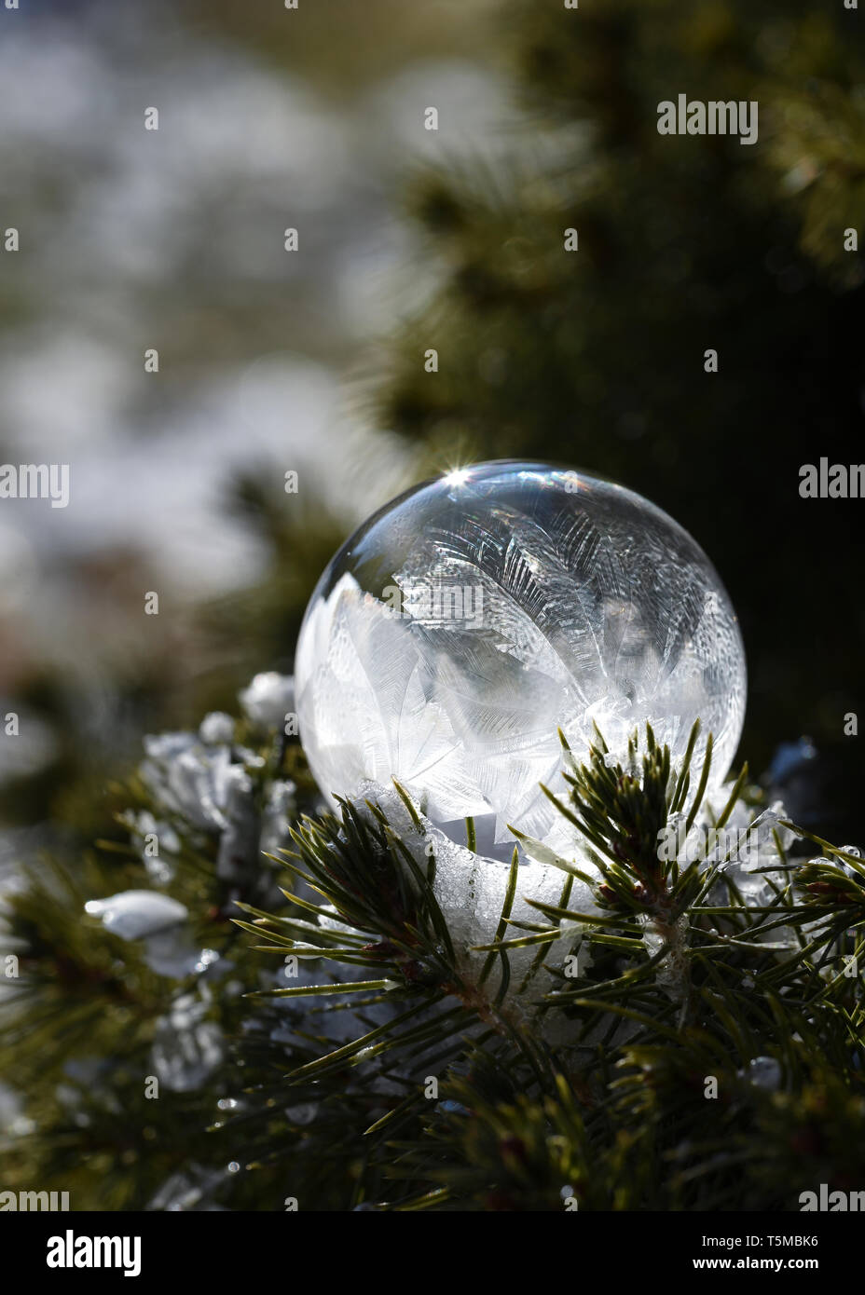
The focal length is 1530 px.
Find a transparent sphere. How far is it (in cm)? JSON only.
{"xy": [513, 640], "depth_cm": 22.0}
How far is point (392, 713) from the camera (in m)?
0.222
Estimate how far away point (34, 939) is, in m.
0.273
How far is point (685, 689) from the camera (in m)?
0.225
